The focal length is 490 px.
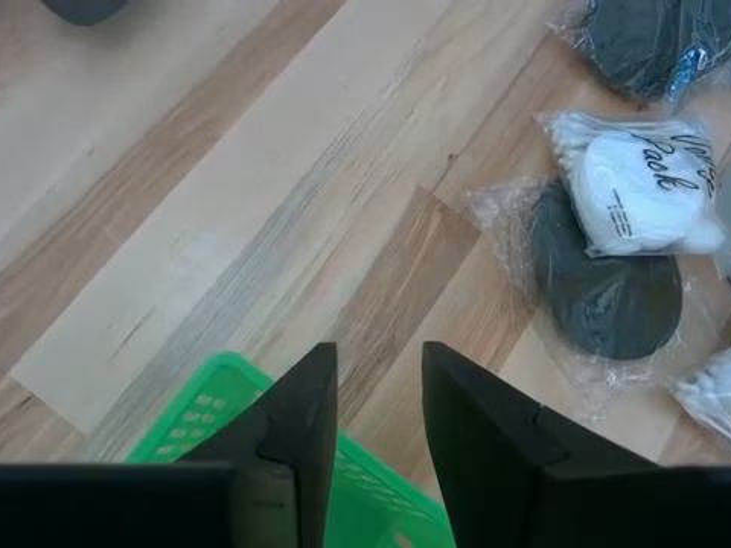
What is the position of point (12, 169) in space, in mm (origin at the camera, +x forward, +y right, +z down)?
(218, -163, -48)

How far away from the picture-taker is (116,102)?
23.3 cm

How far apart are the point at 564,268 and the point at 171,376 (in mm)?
186

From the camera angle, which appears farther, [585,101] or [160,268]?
[585,101]

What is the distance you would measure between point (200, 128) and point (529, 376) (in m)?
0.20

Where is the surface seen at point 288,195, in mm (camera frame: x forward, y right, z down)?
(238, -37, -38)

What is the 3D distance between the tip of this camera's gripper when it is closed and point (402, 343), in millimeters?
124

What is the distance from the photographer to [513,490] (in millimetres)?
64

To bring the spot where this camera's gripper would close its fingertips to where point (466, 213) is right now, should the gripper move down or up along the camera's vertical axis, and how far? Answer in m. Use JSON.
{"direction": "up", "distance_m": 0.050}

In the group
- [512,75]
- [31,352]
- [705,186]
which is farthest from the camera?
[512,75]

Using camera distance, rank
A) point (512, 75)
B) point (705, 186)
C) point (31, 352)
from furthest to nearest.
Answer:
point (512, 75), point (705, 186), point (31, 352)

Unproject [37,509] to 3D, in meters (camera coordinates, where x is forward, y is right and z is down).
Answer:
(0.033, -0.023, 0.017)

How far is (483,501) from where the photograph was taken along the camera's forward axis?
7.4cm

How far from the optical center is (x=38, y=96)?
227 millimetres

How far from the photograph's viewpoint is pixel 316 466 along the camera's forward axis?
6.9cm

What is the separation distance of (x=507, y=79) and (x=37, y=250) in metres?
0.25

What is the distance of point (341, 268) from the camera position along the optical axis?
0.23m

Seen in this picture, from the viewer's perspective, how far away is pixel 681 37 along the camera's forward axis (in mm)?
277

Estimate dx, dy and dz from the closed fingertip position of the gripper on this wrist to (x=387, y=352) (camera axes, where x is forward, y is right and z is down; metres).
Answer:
(0.120, 0.005, 0.016)

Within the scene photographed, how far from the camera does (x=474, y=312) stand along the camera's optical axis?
0.24 m

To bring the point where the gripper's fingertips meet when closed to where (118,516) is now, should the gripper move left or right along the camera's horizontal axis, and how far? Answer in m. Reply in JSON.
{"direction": "left", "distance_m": 0.022}

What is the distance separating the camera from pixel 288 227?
0.770 ft

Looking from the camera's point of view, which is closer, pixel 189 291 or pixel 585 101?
pixel 189 291

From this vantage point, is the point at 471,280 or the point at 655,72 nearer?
the point at 471,280

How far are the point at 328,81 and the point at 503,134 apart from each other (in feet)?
0.32

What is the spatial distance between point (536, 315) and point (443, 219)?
6.5 centimetres

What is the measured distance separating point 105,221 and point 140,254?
23mm
